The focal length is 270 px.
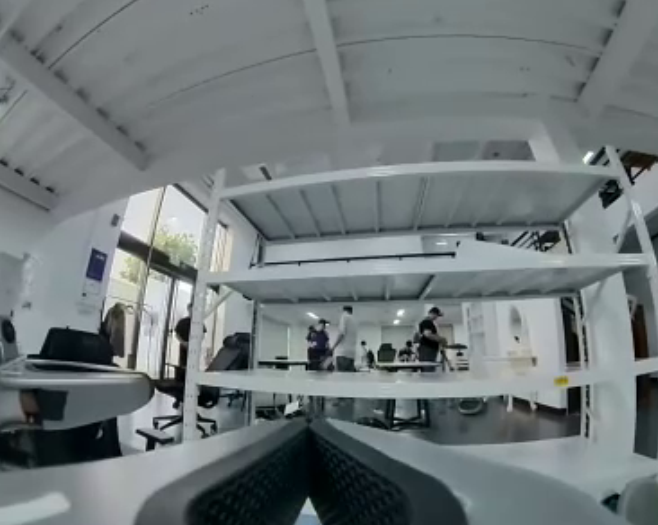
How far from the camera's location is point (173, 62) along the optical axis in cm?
142.5

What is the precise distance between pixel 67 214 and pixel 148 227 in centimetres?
203.4

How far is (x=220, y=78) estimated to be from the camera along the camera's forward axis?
160.2cm

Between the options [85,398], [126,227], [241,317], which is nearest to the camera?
[85,398]

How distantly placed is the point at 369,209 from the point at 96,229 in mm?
4288

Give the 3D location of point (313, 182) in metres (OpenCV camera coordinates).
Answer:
(-0.061, -0.333, 1.119)

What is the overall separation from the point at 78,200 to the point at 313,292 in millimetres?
3316

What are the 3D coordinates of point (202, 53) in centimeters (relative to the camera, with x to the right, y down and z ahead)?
(-76.4, -133.9, 140.5)

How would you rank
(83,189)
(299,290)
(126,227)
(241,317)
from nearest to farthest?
(299,290), (83,189), (126,227), (241,317)

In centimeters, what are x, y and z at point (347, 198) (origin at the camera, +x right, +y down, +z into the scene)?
(9.1, -30.4, 128.9)

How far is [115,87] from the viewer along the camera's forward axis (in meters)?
1.490

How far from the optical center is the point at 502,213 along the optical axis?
1348mm

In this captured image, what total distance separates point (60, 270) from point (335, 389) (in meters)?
4.225

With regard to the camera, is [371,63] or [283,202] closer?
[283,202]

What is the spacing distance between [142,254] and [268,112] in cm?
408.2

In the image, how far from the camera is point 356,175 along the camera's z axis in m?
1.090

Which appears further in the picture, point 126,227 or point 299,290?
point 126,227

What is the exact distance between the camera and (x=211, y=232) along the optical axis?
1148 mm

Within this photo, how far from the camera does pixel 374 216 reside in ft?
4.763

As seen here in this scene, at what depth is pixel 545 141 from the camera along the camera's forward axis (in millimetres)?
1519

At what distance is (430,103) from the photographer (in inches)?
69.41

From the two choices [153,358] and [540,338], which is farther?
[153,358]

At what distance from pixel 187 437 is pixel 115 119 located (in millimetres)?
2421
